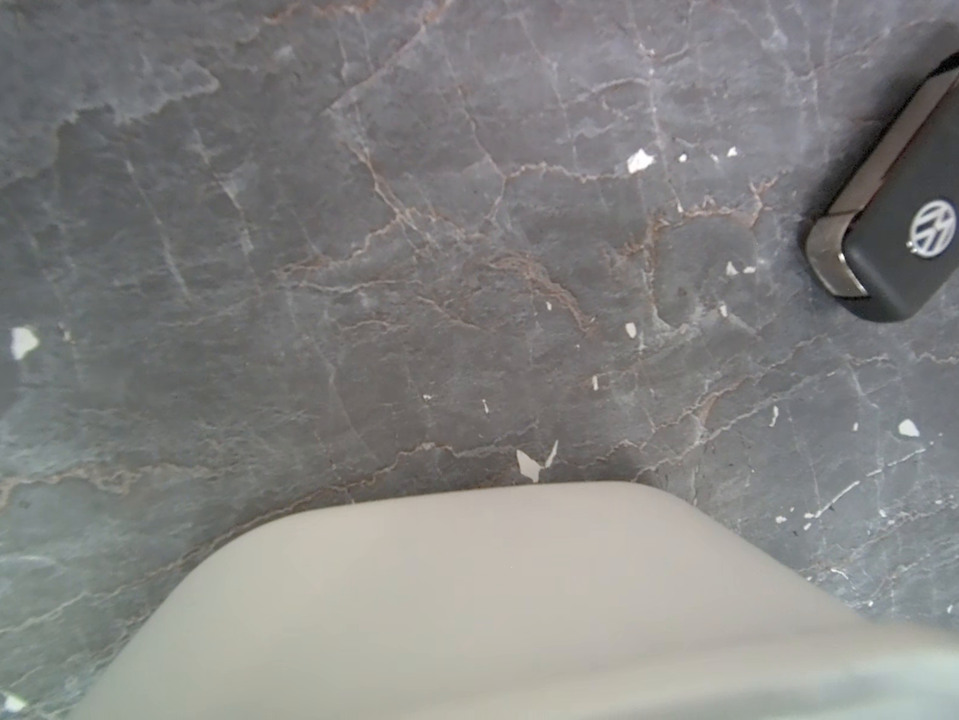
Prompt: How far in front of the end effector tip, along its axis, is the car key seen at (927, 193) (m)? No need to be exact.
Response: 0.03 m

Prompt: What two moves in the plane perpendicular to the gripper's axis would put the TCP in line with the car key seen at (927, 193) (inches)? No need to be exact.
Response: right 4 in, up 3 in

